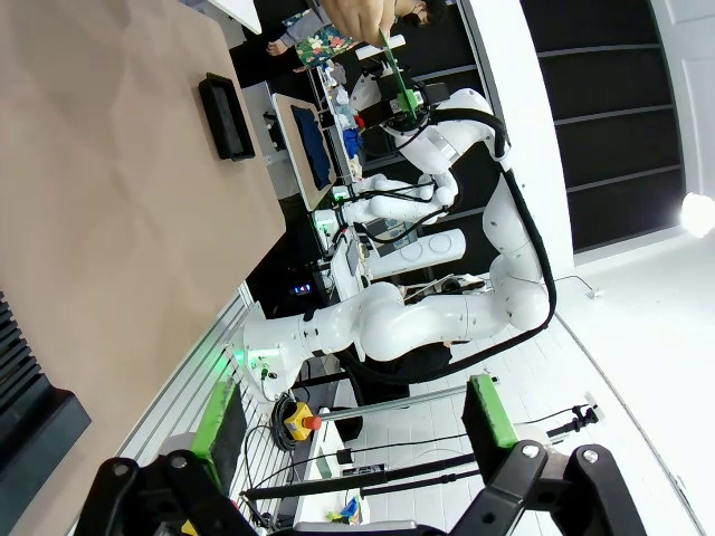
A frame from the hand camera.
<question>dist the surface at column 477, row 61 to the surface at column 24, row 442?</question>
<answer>5.05 meters.</answer>
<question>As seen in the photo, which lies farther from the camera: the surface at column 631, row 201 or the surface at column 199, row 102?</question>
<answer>The surface at column 631, row 201.</answer>
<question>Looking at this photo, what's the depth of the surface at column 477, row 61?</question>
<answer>4.18 meters.</answer>
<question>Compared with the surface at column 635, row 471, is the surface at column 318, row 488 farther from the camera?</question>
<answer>No.</answer>
